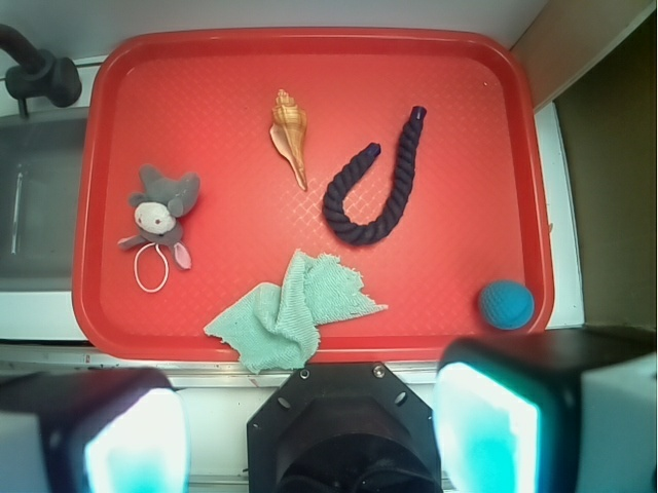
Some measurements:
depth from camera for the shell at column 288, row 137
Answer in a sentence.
It's roughly 29.4 centimetres from the lens.
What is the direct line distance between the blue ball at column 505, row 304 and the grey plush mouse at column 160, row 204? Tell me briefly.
About 29.2 centimetres, straight-line.
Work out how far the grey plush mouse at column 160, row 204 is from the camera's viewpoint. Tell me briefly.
Estimated at 27.4 centimetres.
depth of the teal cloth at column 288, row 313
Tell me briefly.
Maybe 26.8 centimetres.
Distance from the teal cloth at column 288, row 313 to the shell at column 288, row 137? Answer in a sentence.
That's roughly 15.1 centimetres.
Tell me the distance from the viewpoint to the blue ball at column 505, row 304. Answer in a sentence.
It's roughly 26.9 centimetres from the lens.
